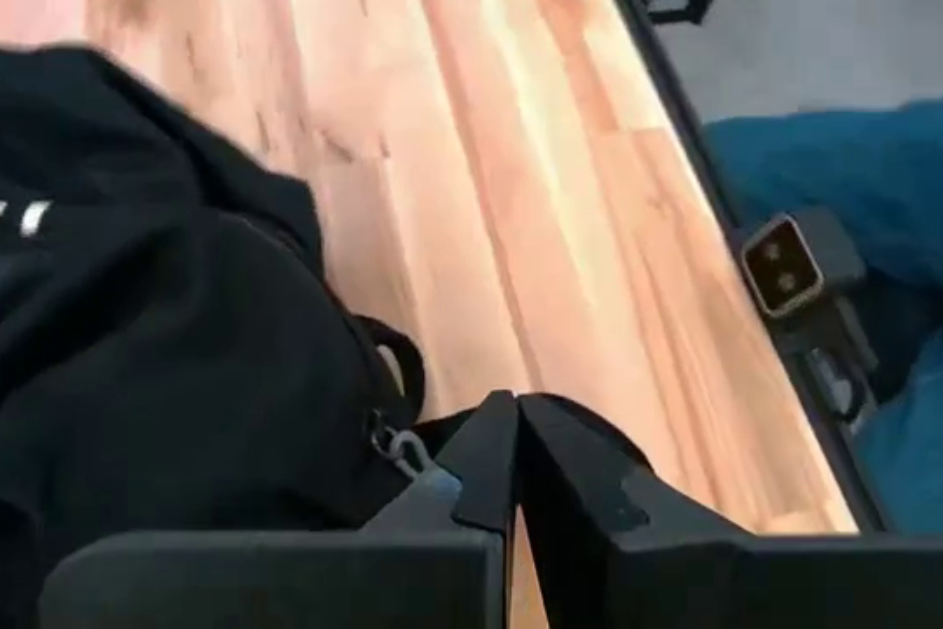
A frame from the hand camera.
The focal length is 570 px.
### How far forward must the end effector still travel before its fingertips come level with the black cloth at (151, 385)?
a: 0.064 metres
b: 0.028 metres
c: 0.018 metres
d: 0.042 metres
d

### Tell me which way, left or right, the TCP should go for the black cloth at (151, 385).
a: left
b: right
a

